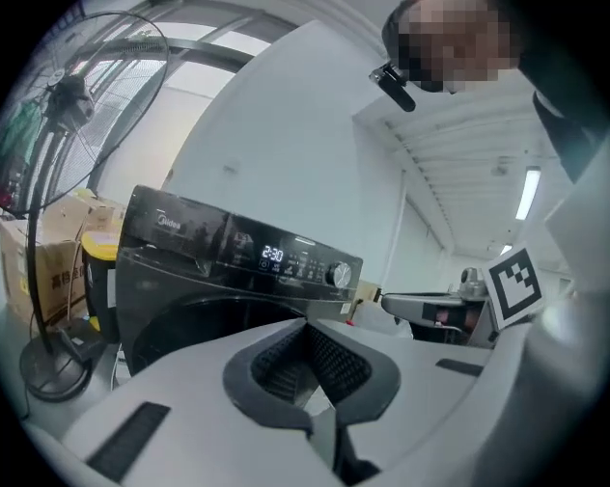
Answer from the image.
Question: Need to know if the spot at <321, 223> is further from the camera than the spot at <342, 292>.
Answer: yes

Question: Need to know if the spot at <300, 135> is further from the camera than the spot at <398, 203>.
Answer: no

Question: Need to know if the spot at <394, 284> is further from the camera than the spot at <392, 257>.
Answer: yes

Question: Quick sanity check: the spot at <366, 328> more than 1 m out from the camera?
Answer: yes

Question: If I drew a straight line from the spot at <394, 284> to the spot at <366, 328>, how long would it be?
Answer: 1.38 m

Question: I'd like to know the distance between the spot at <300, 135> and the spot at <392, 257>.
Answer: 1.87 m

